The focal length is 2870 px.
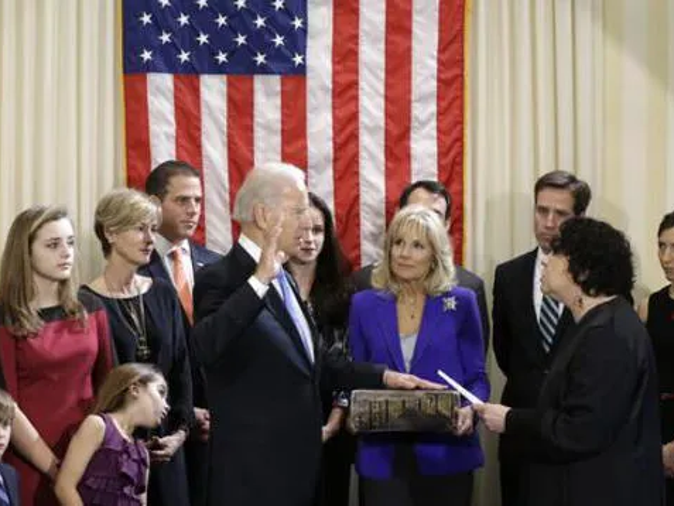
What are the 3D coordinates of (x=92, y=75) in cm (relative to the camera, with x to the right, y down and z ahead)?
(-112, -81, 1310)

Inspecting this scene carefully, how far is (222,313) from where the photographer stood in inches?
337

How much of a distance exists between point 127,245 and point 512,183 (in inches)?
143

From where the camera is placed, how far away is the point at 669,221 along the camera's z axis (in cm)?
1179

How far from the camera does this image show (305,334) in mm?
9132

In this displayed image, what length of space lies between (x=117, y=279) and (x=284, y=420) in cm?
168

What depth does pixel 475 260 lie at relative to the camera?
13.6 m

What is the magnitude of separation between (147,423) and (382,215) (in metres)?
3.94

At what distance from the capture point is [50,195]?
1298 cm

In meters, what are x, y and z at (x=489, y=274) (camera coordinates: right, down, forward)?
(0.72, 0.10, 13.55)

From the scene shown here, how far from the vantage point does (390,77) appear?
1350 centimetres

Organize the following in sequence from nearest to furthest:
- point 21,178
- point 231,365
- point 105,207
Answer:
1. point 231,365
2. point 105,207
3. point 21,178

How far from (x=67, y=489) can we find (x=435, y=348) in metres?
1.50

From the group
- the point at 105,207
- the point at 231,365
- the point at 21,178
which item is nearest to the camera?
the point at 231,365

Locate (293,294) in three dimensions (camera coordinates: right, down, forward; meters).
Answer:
(-0.14, 0.13, 9.26)

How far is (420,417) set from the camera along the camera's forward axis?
31.3 ft

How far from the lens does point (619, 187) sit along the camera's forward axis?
13.7 metres

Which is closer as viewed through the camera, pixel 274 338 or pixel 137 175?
pixel 274 338

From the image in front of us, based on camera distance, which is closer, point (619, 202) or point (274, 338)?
point (274, 338)

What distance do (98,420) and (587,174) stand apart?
4624 millimetres

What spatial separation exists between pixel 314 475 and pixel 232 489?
0.30m

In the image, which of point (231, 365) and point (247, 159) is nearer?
point (231, 365)

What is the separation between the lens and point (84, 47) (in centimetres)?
1306
